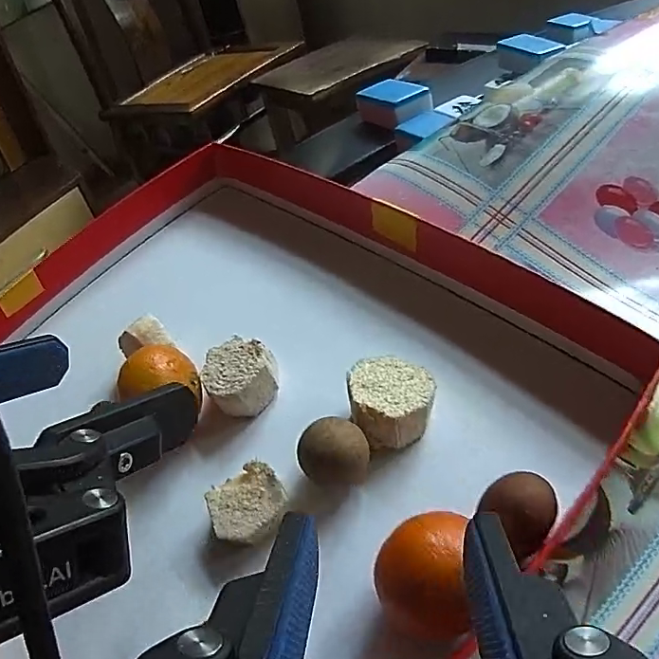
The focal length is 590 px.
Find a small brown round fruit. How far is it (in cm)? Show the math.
Location: (331, 448)
Edges: (297, 450), (369, 450)
Span in the image = 369 − 297 = 72 px
Actual span ≈ 2.2 cm
Distance = focal length × actual span ÷ span in the image = 590 × 2.2 ÷ 72 = 18.0 cm
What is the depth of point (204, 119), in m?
1.197
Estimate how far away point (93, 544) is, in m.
0.092
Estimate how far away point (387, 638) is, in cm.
15.8
